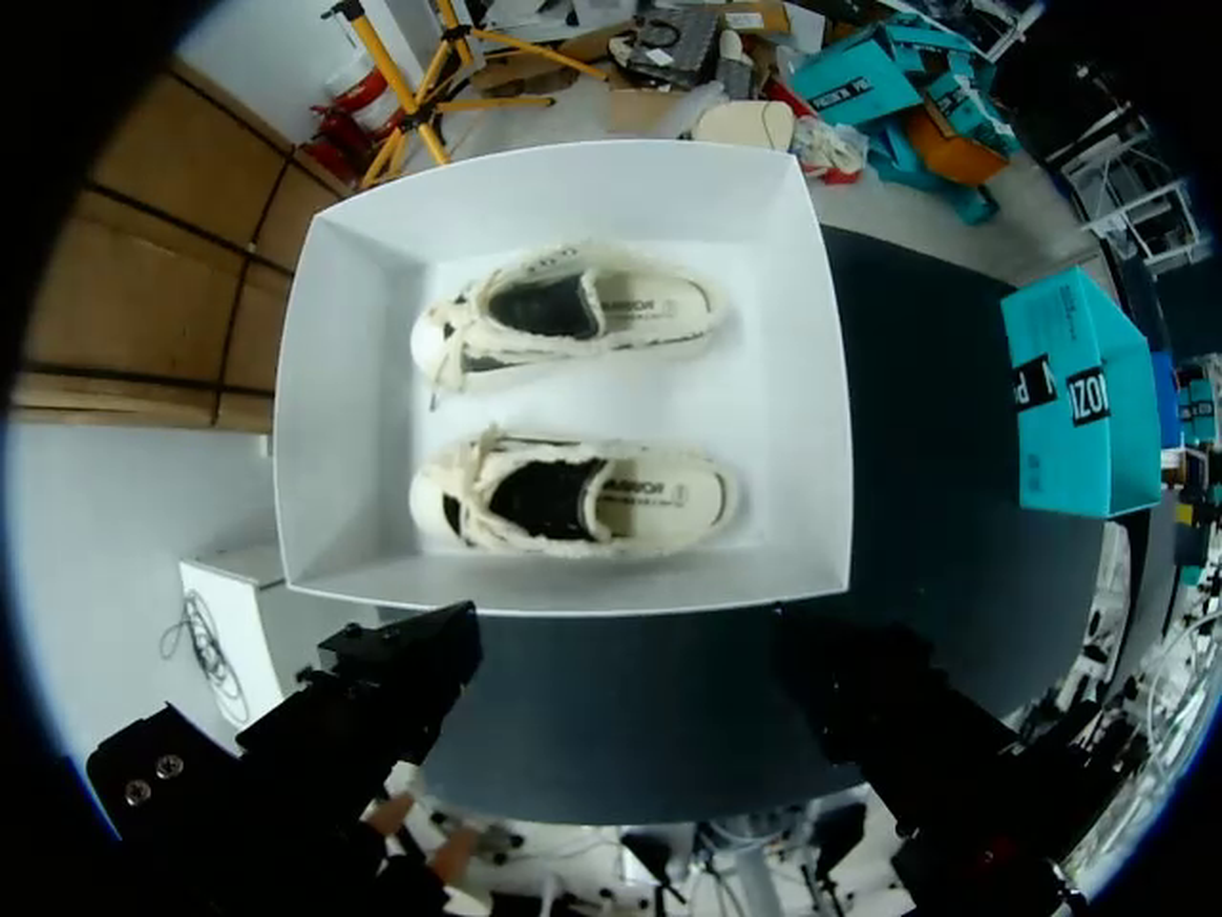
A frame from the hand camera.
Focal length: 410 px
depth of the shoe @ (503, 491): 28 centimetres
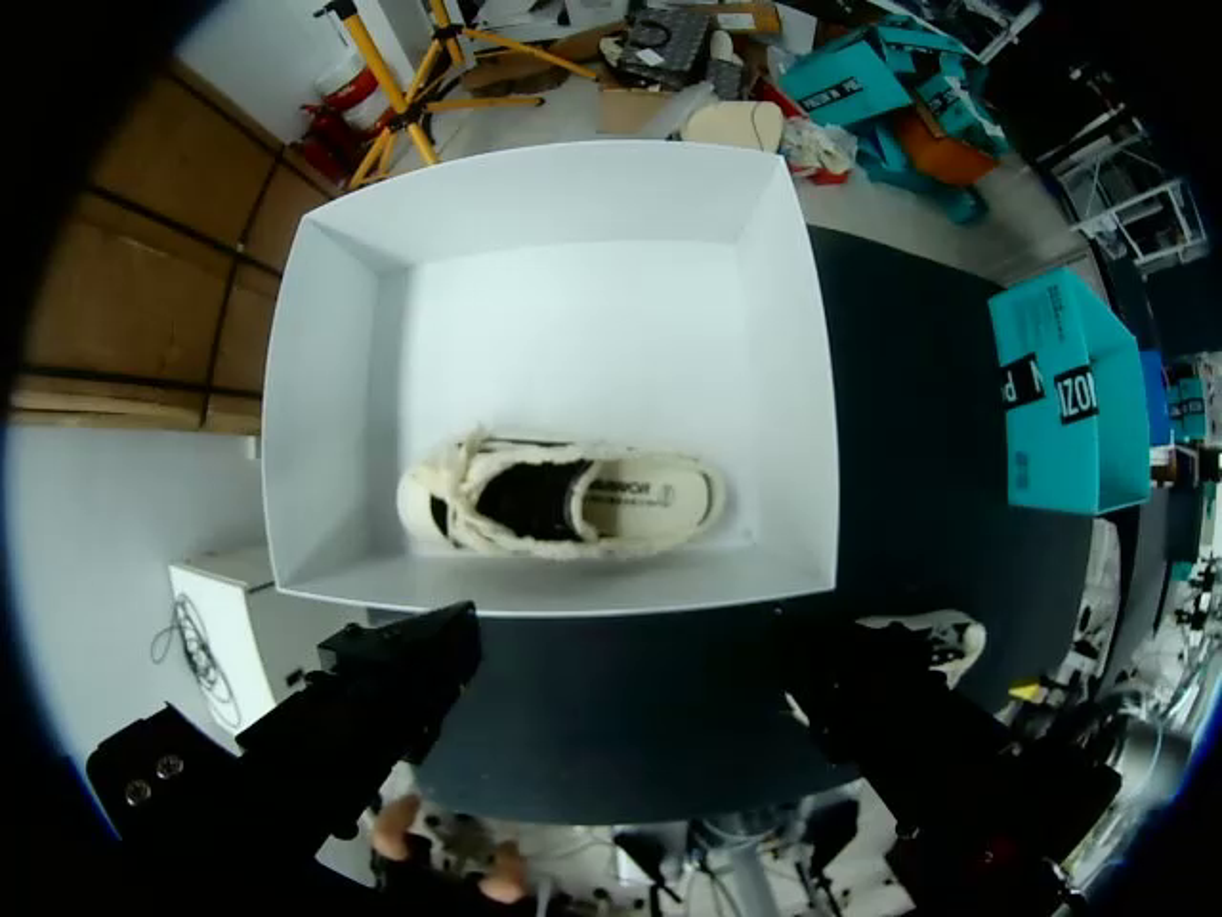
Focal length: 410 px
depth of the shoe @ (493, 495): 28 centimetres
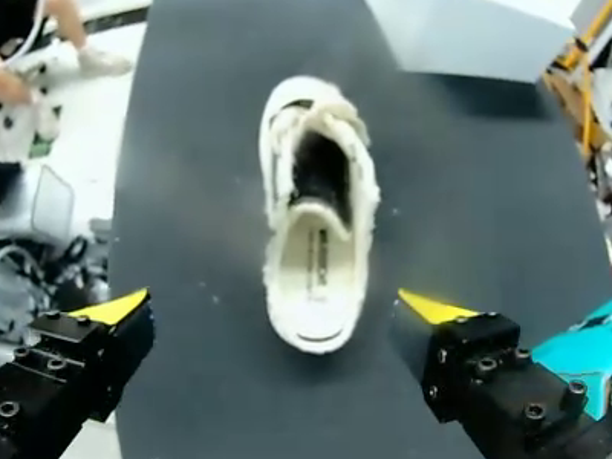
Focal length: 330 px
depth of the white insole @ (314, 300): 25 centimetres
